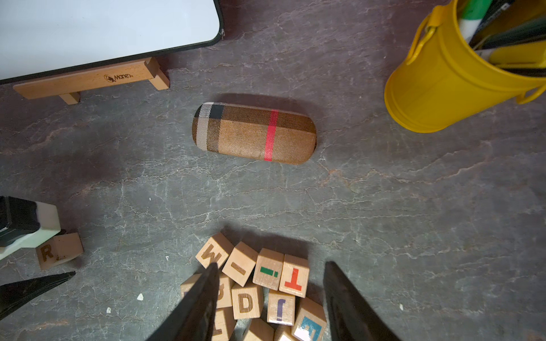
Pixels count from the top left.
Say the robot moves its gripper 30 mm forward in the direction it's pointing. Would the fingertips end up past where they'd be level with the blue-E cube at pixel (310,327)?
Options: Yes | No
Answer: No
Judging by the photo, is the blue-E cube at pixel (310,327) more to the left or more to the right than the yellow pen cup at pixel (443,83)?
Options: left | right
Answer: left
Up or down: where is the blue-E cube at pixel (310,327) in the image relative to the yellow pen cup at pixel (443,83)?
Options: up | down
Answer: down
